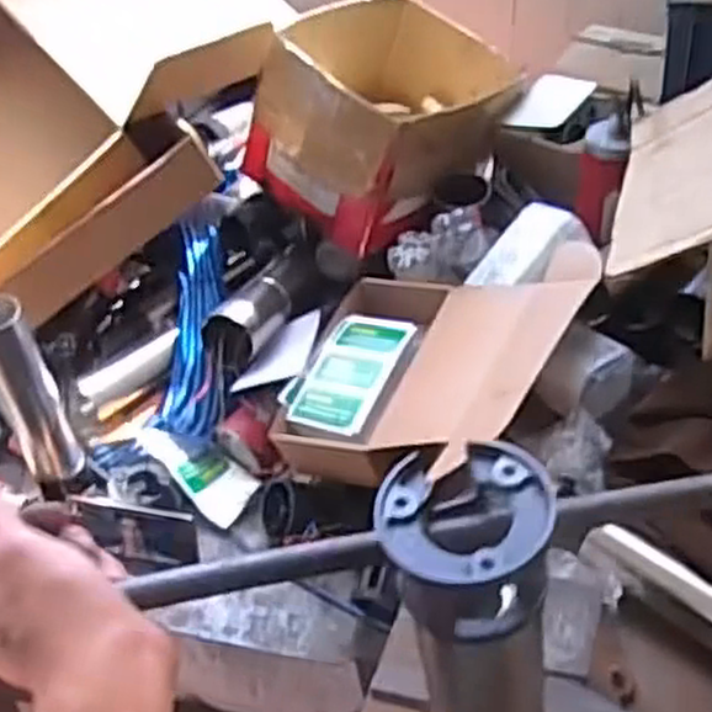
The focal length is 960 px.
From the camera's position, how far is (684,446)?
897mm

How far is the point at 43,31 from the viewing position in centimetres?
137.4

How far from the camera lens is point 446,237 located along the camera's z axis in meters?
1.172

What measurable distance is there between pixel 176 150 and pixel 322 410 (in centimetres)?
38.6

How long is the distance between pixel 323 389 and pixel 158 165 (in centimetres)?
36.5

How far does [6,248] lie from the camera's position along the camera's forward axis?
126.5 centimetres

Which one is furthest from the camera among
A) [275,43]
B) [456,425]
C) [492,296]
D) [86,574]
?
[275,43]

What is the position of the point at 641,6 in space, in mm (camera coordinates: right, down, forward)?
(454, -548, 1580)

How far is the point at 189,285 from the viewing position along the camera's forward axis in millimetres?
1307

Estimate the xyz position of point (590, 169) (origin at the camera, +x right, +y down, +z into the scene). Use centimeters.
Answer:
(29.7, -23.1, 123.6)

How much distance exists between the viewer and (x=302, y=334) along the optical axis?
126.0cm

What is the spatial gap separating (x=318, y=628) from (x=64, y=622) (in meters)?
0.705

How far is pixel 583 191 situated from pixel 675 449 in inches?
18.11

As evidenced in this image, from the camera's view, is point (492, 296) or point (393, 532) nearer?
point (393, 532)

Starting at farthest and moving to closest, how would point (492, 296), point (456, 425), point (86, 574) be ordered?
point (492, 296)
point (456, 425)
point (86, 574)

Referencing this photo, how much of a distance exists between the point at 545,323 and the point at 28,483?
0.708 m

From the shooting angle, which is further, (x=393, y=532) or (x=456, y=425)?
(x=456, y=425)

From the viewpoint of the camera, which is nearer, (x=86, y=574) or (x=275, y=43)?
(x=86, y=574)

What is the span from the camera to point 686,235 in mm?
918

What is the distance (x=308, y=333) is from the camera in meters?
1.250

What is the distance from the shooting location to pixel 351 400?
43.74 inches

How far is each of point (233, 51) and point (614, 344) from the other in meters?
0.613

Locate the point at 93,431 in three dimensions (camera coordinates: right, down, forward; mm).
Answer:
(-344, 102, 1260)
